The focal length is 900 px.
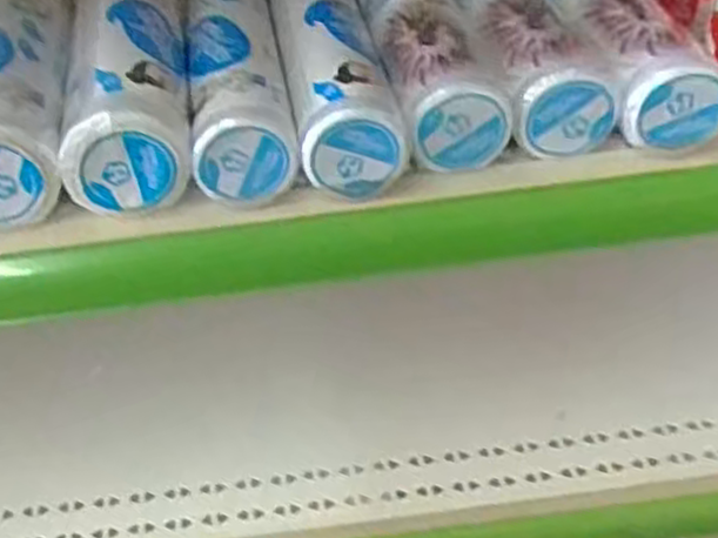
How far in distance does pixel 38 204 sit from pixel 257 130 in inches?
4.16

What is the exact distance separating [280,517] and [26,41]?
36.2 centimetres

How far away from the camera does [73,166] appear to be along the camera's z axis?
377 mm

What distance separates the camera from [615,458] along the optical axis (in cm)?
65.4

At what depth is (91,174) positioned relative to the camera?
38.0 cm

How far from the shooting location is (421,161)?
411 millimetres

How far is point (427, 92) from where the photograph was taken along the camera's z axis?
0.405 meters

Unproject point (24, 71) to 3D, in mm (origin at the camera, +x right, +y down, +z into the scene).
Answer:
(-156, -92, 402)

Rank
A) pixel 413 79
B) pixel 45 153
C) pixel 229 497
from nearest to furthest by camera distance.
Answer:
1. pixel 45 153
2. pixel 413 79
3. pixel 229 497

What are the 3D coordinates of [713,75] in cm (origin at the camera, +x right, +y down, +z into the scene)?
(15.5, -8.6, 41.3)

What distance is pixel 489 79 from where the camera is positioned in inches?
16.32

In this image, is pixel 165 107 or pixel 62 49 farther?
pixel 62 49

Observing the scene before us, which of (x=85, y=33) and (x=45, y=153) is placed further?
(x=85, y=33)

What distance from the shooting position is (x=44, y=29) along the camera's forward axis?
1.455ft

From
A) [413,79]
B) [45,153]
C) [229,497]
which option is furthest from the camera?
[229,497]

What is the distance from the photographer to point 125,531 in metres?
0.612

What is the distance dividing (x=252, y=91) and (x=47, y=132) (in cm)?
9.2

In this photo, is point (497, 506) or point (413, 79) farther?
point (497, 506)

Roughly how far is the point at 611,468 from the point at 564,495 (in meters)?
0.041

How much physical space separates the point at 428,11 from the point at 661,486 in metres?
0.374

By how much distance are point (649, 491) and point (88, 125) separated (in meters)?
0.461

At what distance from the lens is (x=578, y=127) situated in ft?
1.379

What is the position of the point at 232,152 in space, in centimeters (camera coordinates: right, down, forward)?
(-5.6, -5.1, 38.9)
